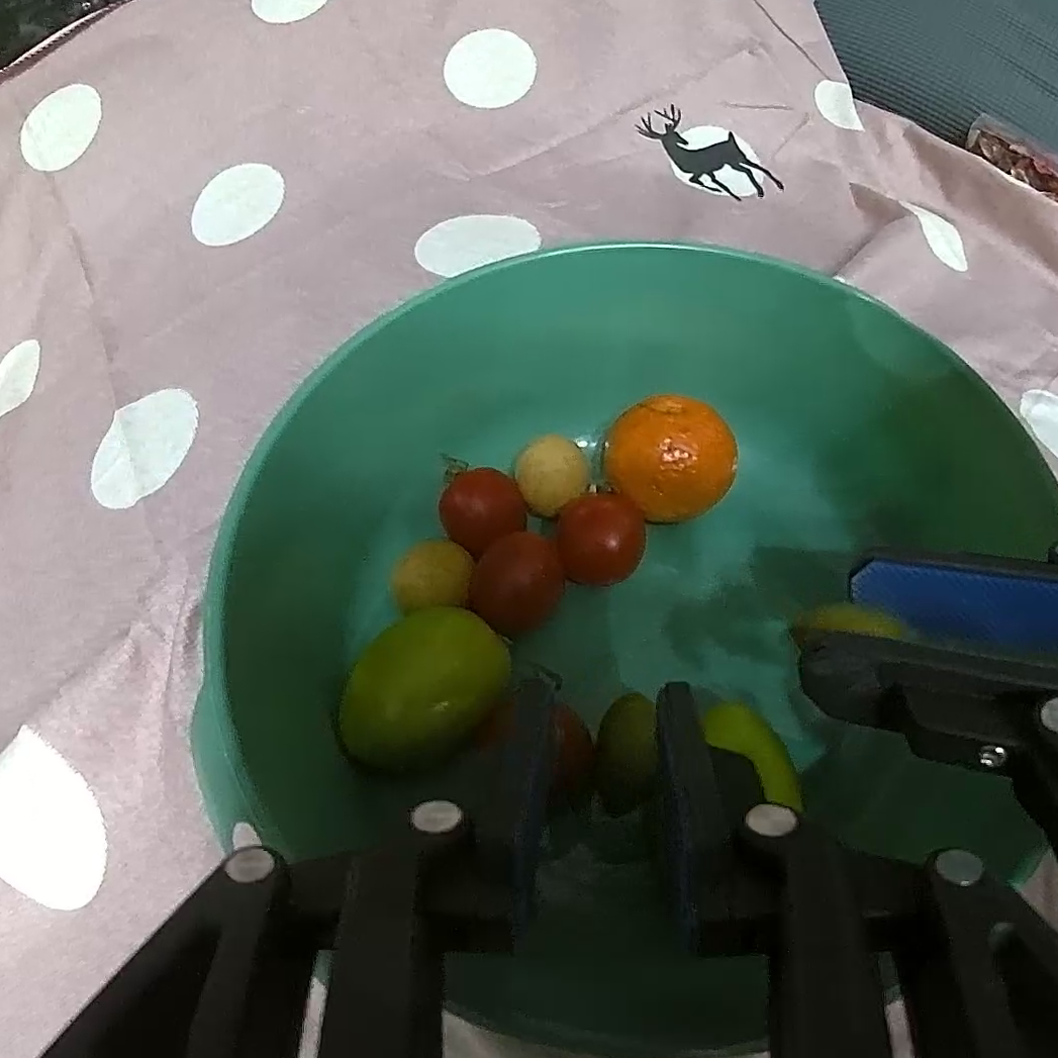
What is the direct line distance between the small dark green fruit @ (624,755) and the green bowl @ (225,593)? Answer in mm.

105 mm or so.

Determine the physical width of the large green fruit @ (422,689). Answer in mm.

It measures about 35 mm.

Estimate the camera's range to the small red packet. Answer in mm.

Close to 354 mm.

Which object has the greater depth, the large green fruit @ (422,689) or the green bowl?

It would be the large green fruit.

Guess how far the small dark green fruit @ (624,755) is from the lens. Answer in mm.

Around 154 mm.

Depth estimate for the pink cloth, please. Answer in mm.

Looks like 302 mm.

